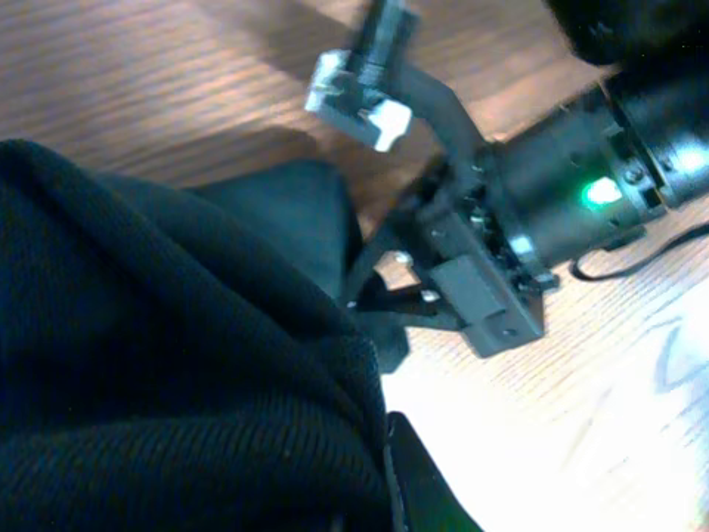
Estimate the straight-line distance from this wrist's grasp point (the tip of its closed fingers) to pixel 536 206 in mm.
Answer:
114

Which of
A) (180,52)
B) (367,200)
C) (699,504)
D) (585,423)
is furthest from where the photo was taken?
(699,504)

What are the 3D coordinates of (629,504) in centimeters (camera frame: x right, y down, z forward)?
(21.1, 18.3, 35.8)

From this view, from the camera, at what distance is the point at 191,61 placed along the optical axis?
0.24m

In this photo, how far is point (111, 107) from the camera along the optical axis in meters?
0.23

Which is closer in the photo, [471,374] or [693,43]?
[693,43]

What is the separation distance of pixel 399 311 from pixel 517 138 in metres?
0.09

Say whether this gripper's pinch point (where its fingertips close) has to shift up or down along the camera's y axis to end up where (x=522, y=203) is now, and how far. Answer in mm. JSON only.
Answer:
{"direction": "up", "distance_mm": 57}

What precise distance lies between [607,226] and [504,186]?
0.128ft

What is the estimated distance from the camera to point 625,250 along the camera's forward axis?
0.35 meters

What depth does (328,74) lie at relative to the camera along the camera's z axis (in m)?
0.18

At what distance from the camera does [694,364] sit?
384 mm

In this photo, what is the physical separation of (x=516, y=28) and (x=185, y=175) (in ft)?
0.76

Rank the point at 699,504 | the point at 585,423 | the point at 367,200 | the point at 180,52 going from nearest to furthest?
the point at 180,52
the point at 367,200
the point at 585,423
the point at 699,504

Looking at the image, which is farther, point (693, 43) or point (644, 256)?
point (644, 256)

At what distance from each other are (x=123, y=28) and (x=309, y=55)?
0.296ft

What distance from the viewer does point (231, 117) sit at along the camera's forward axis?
0.24m

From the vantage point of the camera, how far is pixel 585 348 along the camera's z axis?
33.7cm

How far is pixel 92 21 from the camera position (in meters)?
0.22

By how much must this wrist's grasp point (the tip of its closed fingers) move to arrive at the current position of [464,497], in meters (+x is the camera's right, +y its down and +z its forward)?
(0.068, 0.113, 0.206)

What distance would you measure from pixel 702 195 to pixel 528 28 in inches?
8.02

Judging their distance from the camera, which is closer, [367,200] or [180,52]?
[180,52]

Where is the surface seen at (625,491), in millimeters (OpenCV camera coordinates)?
(206, 171, 356)

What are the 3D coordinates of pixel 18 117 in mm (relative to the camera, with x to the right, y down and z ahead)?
(-147, -65, 211)

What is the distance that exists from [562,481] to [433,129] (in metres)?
0.28

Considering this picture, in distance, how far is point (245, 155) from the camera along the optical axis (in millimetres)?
248

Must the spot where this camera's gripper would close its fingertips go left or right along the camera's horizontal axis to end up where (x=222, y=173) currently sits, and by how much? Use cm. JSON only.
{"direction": "left", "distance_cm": 6.8}
